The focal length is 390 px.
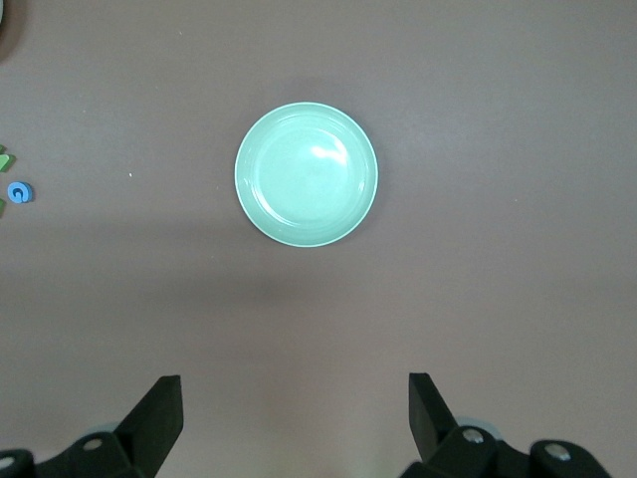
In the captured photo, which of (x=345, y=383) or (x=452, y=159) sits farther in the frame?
(x=345, y=383)

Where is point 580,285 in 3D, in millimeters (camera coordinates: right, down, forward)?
(386, 67, 568)

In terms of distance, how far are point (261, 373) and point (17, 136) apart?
510mm

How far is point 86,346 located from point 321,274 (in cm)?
40.2

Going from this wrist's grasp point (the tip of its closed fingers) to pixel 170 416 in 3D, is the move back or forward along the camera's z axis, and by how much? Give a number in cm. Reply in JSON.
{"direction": "back", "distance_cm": 2.6}

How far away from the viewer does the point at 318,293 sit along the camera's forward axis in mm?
587

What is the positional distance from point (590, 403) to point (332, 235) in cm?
48.8

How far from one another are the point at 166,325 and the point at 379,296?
337 millimetres

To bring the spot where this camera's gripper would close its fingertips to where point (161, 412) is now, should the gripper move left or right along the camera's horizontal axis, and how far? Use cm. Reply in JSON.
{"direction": "left", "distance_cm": 4.3}

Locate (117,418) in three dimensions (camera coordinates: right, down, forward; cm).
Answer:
(-34.0, 29.8, 63.9)

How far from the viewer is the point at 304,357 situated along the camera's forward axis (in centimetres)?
60.6

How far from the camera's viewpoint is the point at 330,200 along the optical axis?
1.831 feet

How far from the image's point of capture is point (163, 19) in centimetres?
52.5

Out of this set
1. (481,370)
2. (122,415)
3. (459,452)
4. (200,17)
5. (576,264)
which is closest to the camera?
(459,452)

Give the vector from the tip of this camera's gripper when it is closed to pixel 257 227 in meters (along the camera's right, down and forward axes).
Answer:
(-0.080, -0.078, 0.386)

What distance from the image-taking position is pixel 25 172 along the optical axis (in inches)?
22.45

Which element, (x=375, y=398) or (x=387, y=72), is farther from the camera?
(x=375, y=398)

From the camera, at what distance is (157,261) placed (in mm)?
588

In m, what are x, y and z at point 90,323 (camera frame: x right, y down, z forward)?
(-0.369, 0.132, 0.611)

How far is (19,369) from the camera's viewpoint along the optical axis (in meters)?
0.63

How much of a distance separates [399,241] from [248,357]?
29.8cm

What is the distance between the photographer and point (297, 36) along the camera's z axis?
524 millimetres

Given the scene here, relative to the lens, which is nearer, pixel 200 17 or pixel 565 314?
pixel 200 17

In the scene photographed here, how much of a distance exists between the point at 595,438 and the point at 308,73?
719 mm

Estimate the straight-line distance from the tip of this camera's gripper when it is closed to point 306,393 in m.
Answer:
0.49

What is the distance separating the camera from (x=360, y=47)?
523mm

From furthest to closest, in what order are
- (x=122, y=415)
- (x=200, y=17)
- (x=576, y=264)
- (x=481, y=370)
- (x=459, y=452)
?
(x=122, y=415)
(x=481, y=370)
(x=576, y=264)
(x=200, y=17)
(x=459, y=452)
